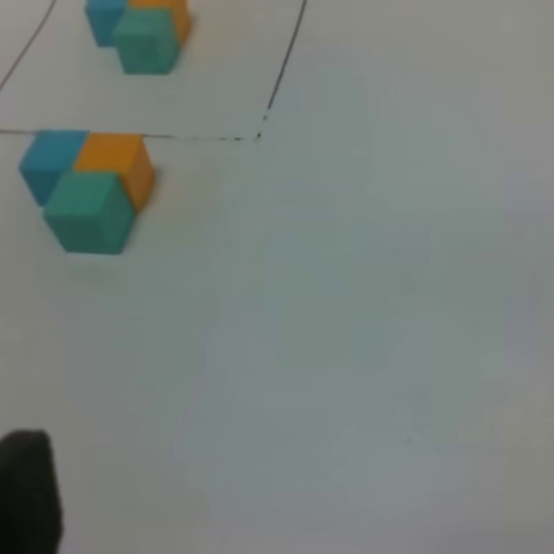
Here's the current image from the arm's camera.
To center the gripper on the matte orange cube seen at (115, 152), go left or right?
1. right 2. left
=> 2
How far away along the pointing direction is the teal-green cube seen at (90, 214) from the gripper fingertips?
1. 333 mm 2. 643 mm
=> 1
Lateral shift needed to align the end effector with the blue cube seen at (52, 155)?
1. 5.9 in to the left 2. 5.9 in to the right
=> 1
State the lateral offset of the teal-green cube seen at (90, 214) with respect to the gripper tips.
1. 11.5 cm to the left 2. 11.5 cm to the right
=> 1
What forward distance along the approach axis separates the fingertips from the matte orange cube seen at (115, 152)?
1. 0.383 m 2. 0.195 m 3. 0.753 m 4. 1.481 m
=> 1
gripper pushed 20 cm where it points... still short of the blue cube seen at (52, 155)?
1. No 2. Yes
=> 2
